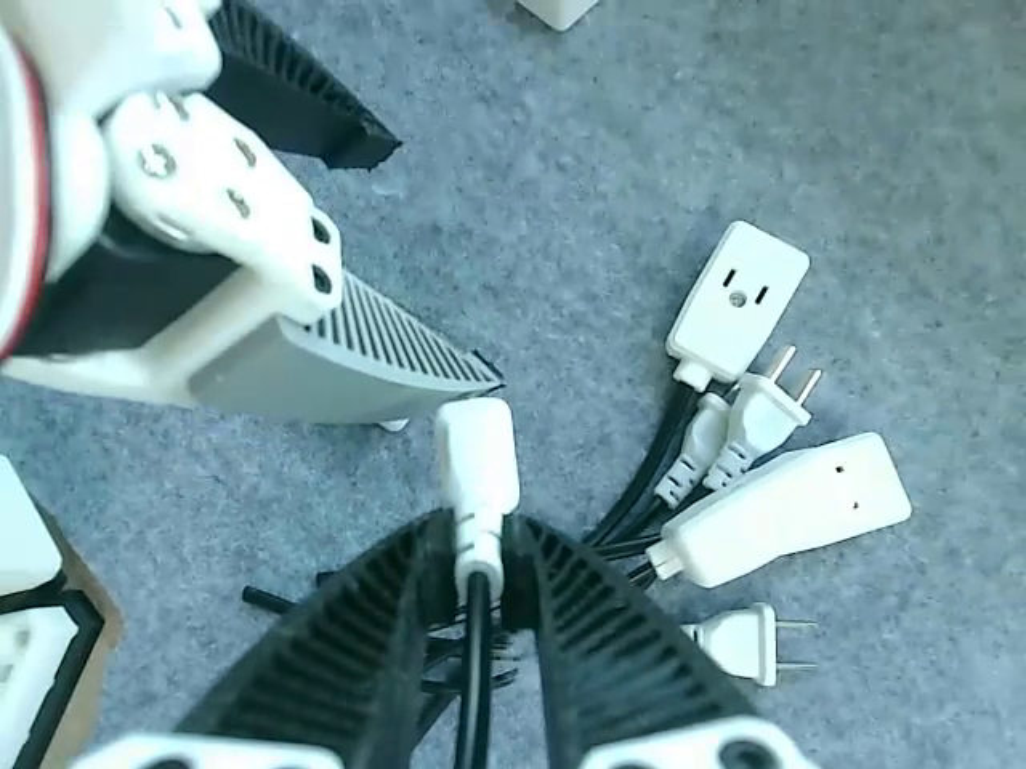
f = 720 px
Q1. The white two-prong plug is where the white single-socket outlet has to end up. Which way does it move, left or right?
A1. Left

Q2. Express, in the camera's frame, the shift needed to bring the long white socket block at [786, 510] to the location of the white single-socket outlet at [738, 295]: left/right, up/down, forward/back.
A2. 1 mm left, 63 mm up, 42 mm forward

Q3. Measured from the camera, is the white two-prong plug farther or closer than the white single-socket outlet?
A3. Closer

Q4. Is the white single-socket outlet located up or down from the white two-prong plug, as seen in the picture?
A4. Up

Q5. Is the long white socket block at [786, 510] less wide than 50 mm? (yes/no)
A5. Yes

